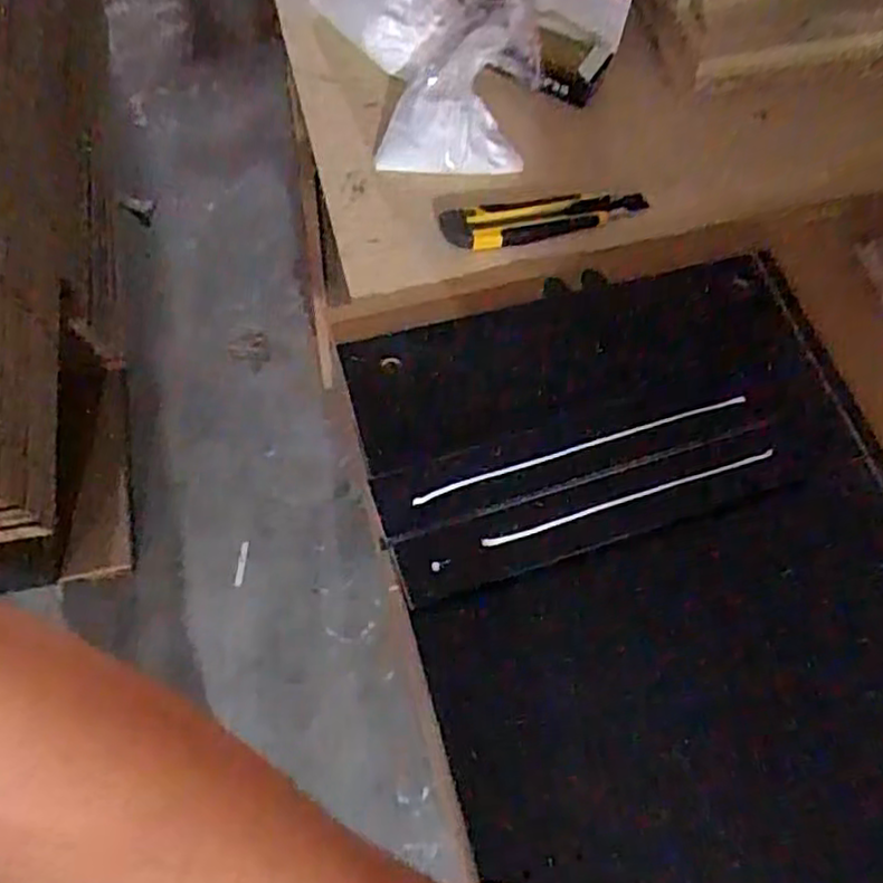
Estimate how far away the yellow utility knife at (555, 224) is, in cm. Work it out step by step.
Edges: (439, 229), (648, 208)
Real size across the view ≈ 18.1 cm
Size in the image = √((648 − 439)² + (229 − 208)²) = 210 px
Focal length ≈ 780 px
Depth = focal length × real size ÷ size in the image = 780 × 18.1 ÷ 210 = 67.2 cm
